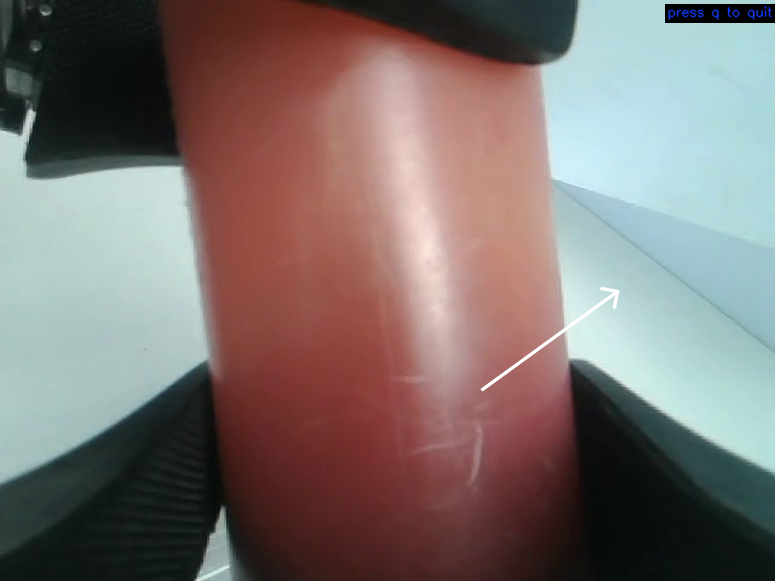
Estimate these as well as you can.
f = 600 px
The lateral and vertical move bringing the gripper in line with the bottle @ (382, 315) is two millimetres left and thirty-seven millimetres up.
